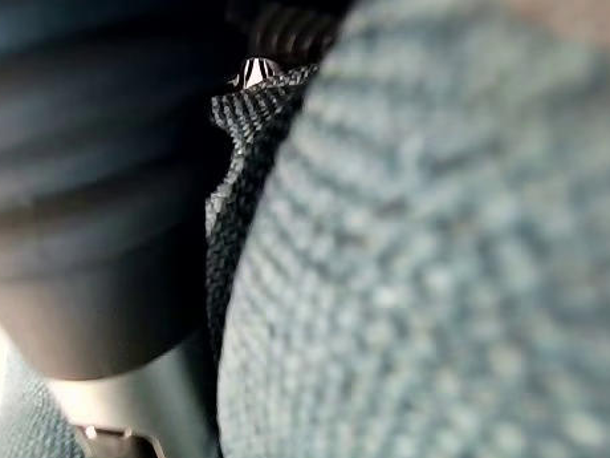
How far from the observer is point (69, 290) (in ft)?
0.188

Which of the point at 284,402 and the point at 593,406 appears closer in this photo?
the point at 593,406

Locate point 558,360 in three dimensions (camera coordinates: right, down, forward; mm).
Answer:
(22, 12, 39)

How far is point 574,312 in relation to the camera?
1.56 inches

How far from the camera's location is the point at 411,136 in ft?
0.151

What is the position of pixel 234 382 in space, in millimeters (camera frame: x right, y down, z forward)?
(-13, 28, 73)

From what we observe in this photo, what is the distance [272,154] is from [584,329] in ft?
0.192

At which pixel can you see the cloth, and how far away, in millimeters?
(479, 283), 43 millimeters

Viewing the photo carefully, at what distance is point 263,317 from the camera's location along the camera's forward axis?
0.064 meters

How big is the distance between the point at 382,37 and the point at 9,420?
0.133m

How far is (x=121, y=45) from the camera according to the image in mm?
47

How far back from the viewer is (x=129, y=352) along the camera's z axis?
0.217 feet

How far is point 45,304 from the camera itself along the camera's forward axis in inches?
2.29

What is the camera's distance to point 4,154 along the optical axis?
47 mm

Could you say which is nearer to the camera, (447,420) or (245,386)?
(447,420)

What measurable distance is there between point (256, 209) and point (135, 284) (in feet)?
0.084
